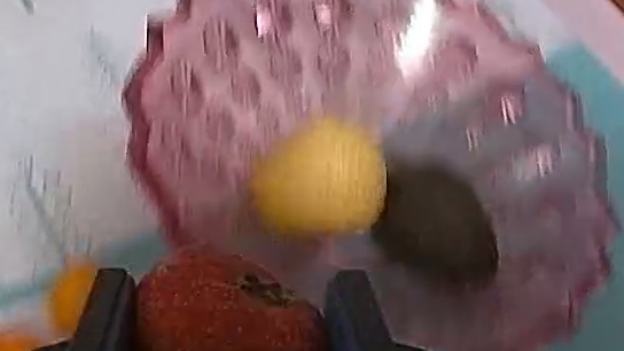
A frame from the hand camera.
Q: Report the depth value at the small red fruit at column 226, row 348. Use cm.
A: 10.2 cm
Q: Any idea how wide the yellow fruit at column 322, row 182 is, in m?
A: 0.065 m
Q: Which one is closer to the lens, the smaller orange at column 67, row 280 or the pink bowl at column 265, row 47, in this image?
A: the smaller orange
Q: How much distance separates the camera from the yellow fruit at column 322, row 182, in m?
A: 0.327 m
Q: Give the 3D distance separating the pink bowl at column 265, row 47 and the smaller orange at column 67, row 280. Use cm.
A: 19.0 cm
